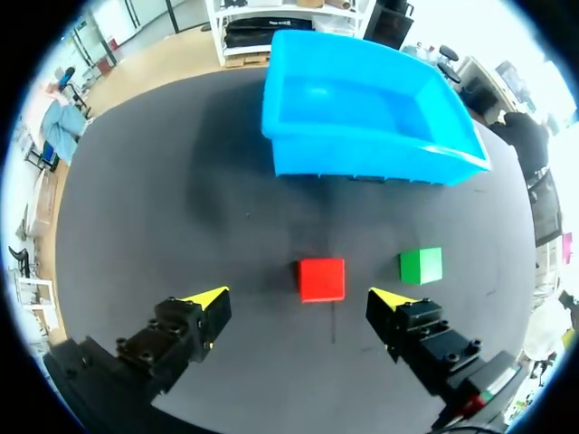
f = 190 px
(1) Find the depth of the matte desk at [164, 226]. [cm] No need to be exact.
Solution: 15
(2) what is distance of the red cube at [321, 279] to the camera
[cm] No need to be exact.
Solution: 12
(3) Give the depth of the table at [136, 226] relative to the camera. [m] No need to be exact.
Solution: 0.14
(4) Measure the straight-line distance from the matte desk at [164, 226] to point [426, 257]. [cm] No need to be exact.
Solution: 24
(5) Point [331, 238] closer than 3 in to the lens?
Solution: no
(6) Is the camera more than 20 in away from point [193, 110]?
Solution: no
